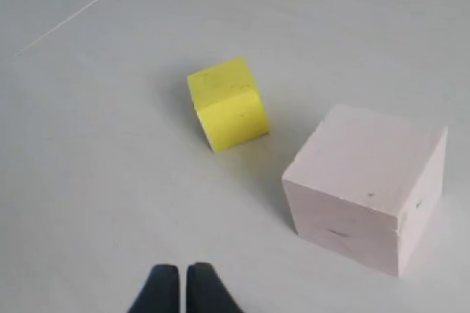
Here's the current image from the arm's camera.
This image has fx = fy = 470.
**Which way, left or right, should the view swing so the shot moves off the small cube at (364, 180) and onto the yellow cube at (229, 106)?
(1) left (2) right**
1

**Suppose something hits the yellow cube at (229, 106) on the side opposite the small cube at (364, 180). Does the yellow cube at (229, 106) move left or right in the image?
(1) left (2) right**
2

